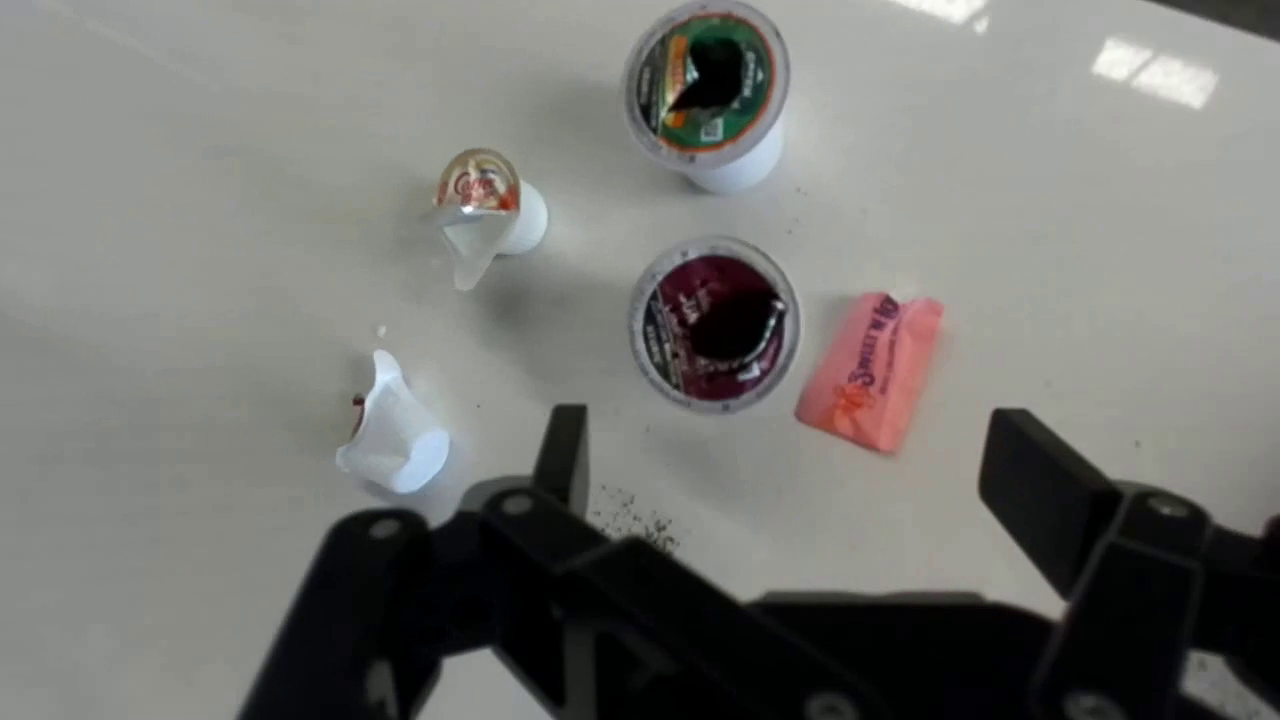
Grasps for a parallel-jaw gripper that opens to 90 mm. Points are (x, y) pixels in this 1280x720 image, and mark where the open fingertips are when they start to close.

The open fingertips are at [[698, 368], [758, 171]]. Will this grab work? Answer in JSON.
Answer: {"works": false, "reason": "finger_hits_object"}

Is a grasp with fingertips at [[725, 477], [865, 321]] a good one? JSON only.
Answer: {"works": false, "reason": "slips"}

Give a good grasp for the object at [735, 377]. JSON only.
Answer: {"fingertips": [[665, 428], [788, 236]]}

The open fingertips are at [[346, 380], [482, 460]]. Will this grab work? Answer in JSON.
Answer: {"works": true}

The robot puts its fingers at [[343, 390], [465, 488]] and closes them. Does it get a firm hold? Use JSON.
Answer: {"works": true}

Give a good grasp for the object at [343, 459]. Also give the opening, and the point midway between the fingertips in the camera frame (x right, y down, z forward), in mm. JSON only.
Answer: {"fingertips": [[359, 518], [457, 353]], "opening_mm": 73, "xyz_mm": [-88, 27, 271]}

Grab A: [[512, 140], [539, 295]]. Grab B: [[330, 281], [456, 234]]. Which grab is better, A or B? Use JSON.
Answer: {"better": "A", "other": "finger_hits_object"}

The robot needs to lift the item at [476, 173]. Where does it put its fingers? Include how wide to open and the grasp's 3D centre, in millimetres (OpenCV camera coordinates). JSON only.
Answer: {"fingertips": [[438, 241], [574, 219]], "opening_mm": 53, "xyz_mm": [-50, -46, 259]}

